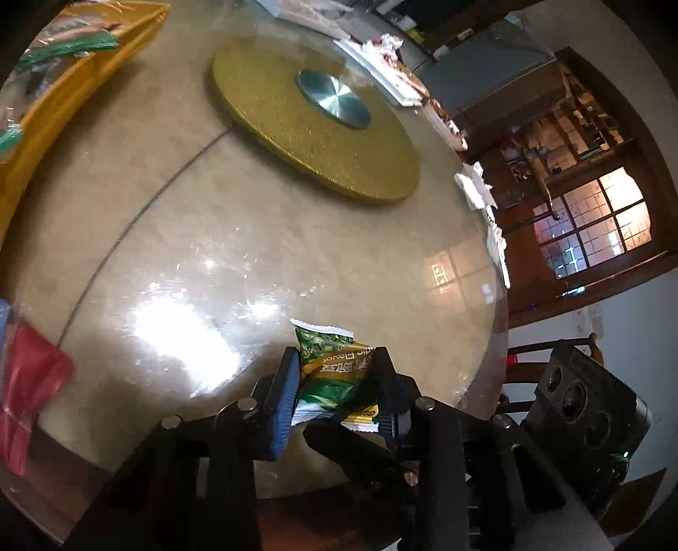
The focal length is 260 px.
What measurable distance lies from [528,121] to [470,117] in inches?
27.70

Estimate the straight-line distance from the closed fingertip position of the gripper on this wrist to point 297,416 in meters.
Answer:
0.037

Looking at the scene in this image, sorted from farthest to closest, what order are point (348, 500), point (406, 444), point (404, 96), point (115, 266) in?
point (404, 96) > point (348, 500) > point (115, 266) > point (406, 444)

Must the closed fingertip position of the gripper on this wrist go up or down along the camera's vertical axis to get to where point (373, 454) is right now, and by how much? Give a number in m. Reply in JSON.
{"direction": "down", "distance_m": 0.033}

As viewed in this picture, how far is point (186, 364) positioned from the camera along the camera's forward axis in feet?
0.426

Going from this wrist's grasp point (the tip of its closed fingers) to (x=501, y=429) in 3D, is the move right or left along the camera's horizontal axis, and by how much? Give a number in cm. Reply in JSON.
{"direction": "right", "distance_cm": 5.1}

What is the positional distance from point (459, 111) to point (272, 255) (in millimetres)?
1615

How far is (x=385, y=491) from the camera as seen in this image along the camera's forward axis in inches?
3.03

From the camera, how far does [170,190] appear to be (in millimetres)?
149

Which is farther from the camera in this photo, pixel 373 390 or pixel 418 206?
pixel 418 206

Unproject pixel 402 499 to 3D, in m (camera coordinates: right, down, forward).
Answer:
(0.025, 0.080, 0.071)

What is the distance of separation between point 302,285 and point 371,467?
0.140 metres

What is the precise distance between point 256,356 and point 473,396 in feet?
1.026

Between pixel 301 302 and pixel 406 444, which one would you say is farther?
pixel 301 302

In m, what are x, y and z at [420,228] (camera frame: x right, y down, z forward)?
(0.115, -0.079, 0.336)

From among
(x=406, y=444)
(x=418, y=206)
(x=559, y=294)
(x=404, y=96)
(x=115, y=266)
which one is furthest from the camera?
(x=559, y=294)

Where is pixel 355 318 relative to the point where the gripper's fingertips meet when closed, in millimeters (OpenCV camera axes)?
(17, -7, 90)

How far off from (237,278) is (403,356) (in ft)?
0.558

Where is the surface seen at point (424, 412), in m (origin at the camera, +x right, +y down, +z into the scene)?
(0.028, 0.039, 0.071)

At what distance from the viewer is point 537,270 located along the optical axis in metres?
1.690

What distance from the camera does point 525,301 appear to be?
178.6cm

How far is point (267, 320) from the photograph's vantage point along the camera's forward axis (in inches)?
6.77

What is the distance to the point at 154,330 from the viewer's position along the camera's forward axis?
12.3cm

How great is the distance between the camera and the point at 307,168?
211 millimetres

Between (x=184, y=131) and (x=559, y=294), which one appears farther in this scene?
(x=559, y=294)

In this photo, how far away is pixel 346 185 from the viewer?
23.6 centimetres

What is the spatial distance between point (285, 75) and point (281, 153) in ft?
0.483
